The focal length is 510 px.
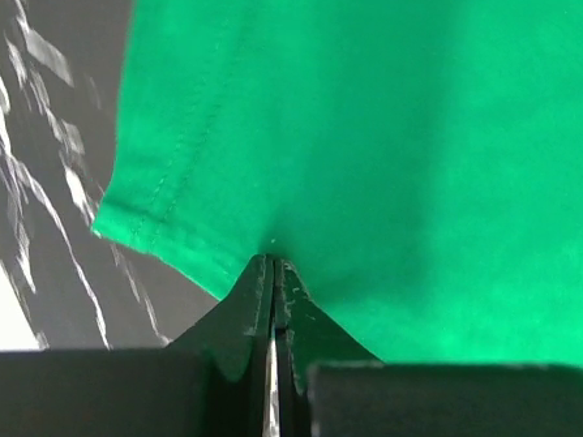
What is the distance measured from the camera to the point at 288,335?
0.089 m

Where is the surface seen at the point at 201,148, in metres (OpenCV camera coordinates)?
(-0.025, -0.019, 0.138)

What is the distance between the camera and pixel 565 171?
4.38 inches

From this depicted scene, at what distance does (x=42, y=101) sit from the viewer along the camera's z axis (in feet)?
0.502

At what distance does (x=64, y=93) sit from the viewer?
149 millimetres

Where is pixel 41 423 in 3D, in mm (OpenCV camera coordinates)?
(-16, 13, 31)

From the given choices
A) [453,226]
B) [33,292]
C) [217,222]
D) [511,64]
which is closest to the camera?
[511,64]

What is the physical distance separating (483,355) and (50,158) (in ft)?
0.476

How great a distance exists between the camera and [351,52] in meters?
0.113

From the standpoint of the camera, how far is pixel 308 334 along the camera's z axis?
90mm

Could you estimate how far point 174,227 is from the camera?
15.3cm

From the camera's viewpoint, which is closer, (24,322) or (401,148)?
(401,148)

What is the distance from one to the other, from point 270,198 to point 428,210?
0.041 meters

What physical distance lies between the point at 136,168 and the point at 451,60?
93 millimetres

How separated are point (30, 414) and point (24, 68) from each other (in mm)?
146

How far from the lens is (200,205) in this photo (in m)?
0.146

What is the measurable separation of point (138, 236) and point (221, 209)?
0.036 metres

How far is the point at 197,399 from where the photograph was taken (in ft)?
0.117

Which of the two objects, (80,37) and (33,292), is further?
(33,292)

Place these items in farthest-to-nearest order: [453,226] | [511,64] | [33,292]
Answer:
[33,292] > [453,226] > [511,64]

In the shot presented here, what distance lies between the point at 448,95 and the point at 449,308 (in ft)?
0.187

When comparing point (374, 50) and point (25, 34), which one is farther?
point (25, 34)

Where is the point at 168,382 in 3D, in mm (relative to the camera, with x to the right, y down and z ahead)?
(-8, 11, 33)
